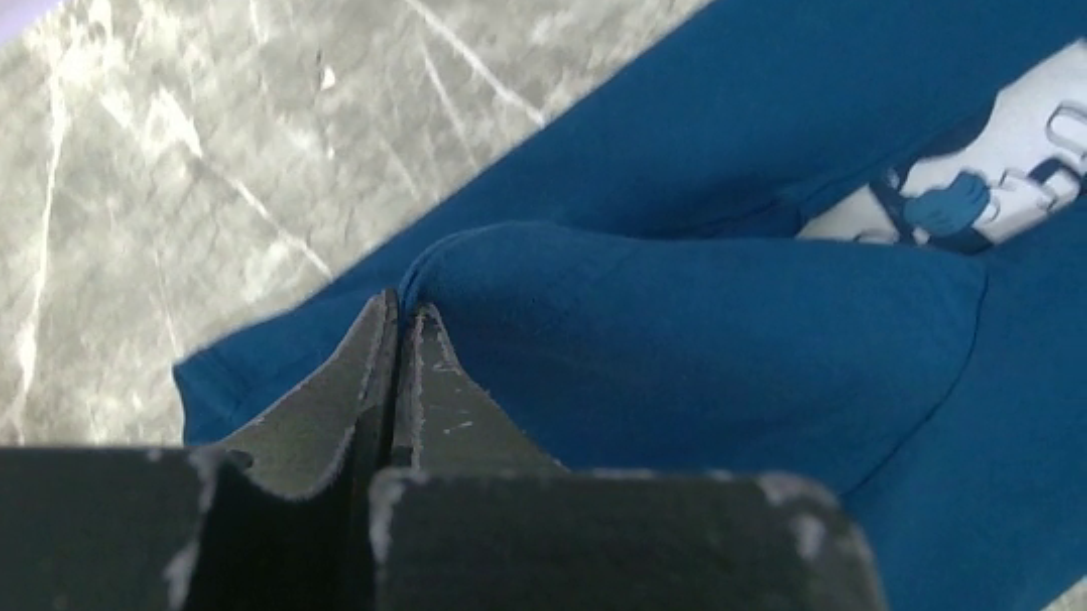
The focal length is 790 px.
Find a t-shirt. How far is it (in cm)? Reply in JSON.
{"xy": [991, 178], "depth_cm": 28.4}
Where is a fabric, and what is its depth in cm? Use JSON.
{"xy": [624, 281], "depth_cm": 23.6}
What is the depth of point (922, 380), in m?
0.268
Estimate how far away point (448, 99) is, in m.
0.305
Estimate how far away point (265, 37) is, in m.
0.315
